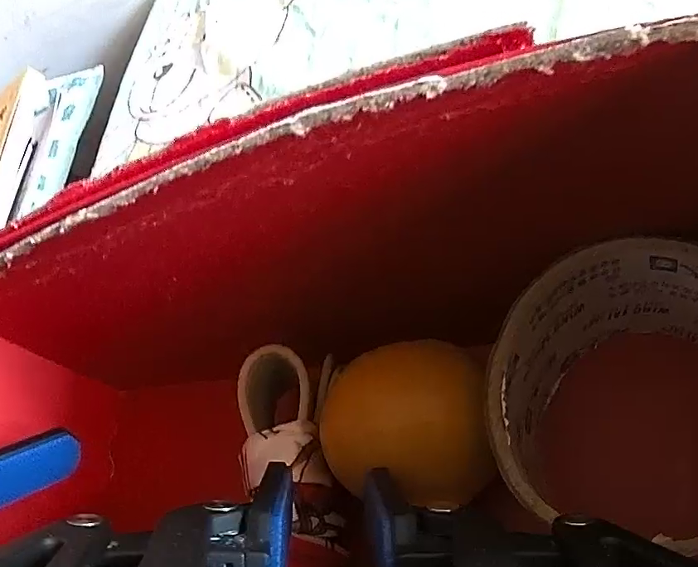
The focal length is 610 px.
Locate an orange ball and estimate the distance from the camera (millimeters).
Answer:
(407,426), 166 millimeters

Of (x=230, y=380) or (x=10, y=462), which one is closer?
(x=10, y=462)

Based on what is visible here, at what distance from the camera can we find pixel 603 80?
4.13 inches

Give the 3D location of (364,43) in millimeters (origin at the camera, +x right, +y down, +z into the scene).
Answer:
(9, -138, 337)

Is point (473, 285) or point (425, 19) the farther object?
point (425, 19)

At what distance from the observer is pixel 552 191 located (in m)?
0.14

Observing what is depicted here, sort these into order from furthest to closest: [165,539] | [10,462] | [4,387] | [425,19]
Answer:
[425,19], [4,387], [10,462], [165,539]

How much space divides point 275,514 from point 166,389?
0.665 feet

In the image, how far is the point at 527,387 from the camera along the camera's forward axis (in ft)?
0.56

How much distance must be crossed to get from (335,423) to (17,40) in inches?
25.10

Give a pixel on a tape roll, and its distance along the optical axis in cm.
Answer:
(648, 384), 18.4 cm

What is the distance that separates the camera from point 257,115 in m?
0.13

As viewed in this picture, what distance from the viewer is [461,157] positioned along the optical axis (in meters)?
0.13

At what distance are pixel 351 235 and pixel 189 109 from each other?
275 millimetres

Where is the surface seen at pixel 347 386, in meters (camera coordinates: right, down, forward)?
(0.000, 0.030, 0.179)

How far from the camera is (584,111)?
113 mm

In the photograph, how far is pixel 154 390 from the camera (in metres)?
0.29

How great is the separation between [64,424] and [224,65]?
255mm

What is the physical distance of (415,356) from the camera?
0.17 m
